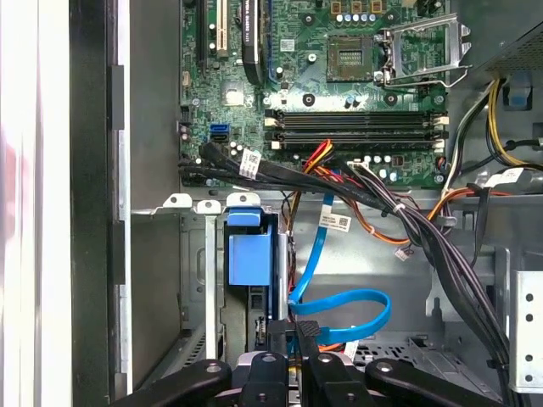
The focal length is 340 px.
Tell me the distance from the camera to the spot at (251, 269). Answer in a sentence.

The depth is 17.3cm.

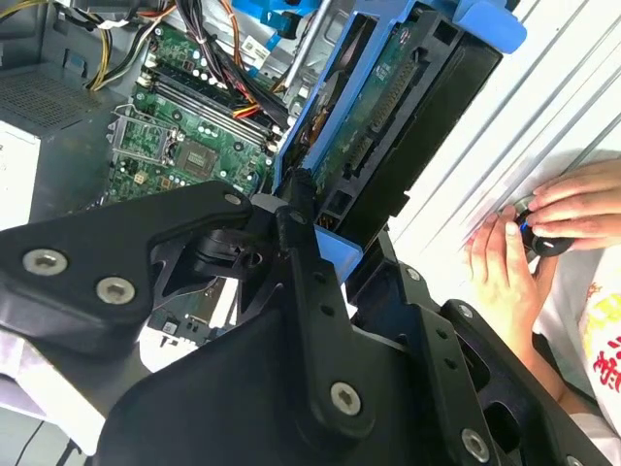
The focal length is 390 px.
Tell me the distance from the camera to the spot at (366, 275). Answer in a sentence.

The depth is 13.5cm.

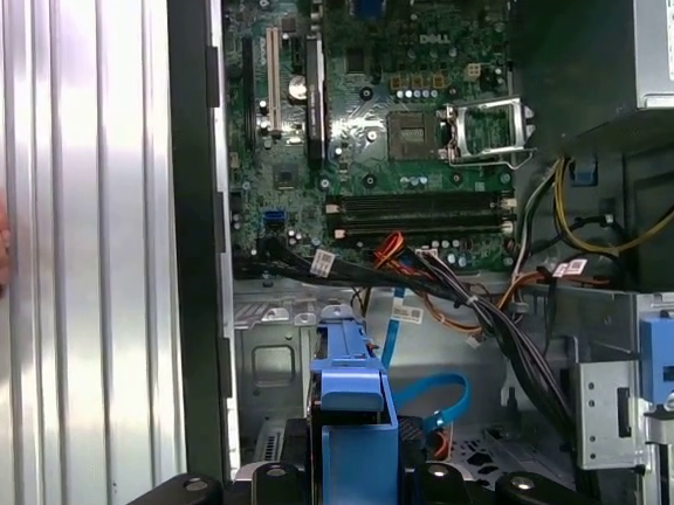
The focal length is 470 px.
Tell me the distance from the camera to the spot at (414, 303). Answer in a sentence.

The depth is 36.2cm.

